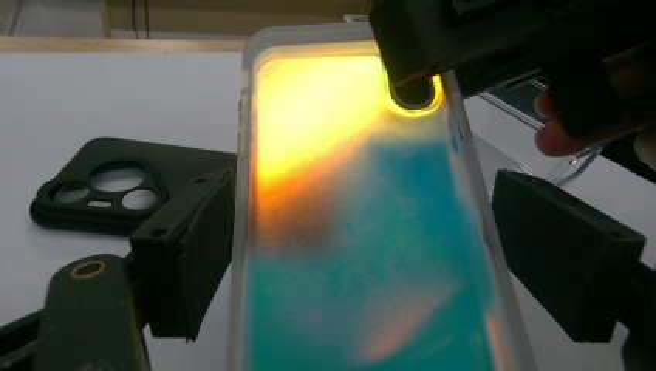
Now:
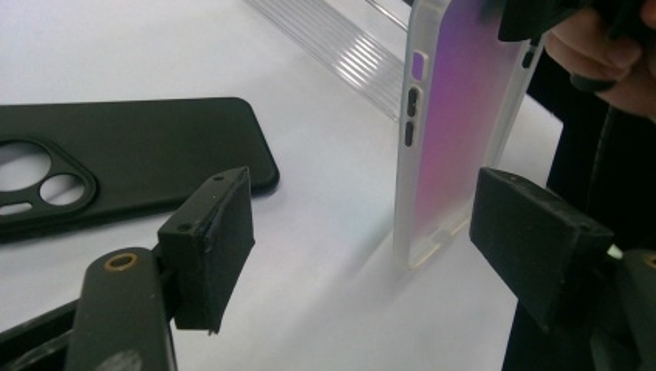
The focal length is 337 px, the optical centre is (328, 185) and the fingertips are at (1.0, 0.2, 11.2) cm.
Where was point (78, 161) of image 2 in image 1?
[163, 183]
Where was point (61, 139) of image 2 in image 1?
[161, 167]
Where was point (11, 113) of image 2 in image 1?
[142, 146]
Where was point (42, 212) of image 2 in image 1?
[113, 210]
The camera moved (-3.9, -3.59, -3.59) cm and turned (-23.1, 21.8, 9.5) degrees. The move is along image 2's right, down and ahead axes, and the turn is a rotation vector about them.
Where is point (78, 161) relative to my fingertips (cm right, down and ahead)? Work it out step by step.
Same point in image 1: (163, 183)
Lens distortion: small
With the camera's turn undone = (163, 183) rotated by (23.1, -21.8, -9.5) degrees = (-84, 66)
Parallax in x = -84 - 78 = -162 px
Pixels from centre = -84 - 328 = -412 px
Depth = (focal length * move right - pixels from centre * move ahead) / parallax = (337 * (-3.9) - (-412) * (-3.59)) / (-162) = (-1314.3 - 1479.08) / (-162) = -2793.38 / (-162) = 17.2 cm
Right of the camera: about -12.9 cm
Down from the camera: about -1.3 cm
From the fingertips = (right, down, depth) - fingertips = (-12.9, -1.3, 17.2) - (1.0, 0.2, 11.2) = (-13.9, -1.5, 6.0) cm
Would closing now pinch that exact spot? no
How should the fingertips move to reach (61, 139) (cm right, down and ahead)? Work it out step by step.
Same point in image 1: (161, 167)
Lens distortion: small
With the camera's turn undone = (161, 167) rotated by (23.1, -21.8, -9.5) degrees = (-102, 41)
Parallax in x = -102 - 61 = -163 px
Pixels from centre = -102 - 328 = -430 px
Depth = (focal length * move right - pixels from centre * move ahead) / parallax = (337 * (-3.9) - (-430) * (-3.59)) / (-163) = (-1314.3 - 1543.7) / (-163) = -2858 / (-163) = 17.5 cm
Right of the camera = (x - centre x) * depth / focal length = (61 - 328) * 17.5 / 337 = -13.9 cm
Down from the camera = (y - centre y) * depth / focal length = (139 - 185) * 17.5 / 337 = -2.4 cm
From the fingertips = (right, down, depth) - fingertips = (-13.9, -2.4, 17.5) - (1.0, 0.2, 11.2) = (-14.9, -2.6, 6.3) cm
Would closing now pinch that exact spot? no
